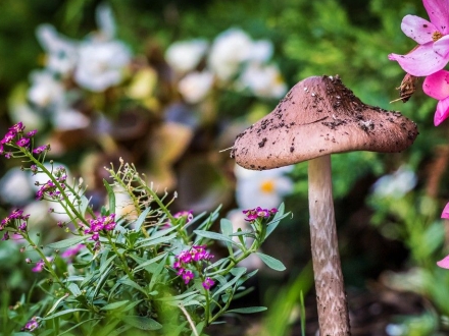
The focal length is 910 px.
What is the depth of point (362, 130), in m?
0.32
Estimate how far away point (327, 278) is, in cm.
35.0
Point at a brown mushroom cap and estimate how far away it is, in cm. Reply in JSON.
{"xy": [319, 127], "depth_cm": 32.1}
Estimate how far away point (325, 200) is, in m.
0.35
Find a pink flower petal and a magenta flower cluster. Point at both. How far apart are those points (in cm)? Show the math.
Pink flower petal: pixel (426, 57), depth ~ 32.1 cm
Magenta flower cluster: pixel (18, 141), depth ~ 33.1 cm
Offset across the image ~ 14.9 cm
Depth offset = 33.1 - 32.1 = 1.0 cm
Distance = sqrt(offset across the image**2 + depth offset**2) = sqrt(14.9**2 + 1.0**2) = 14.9 cm
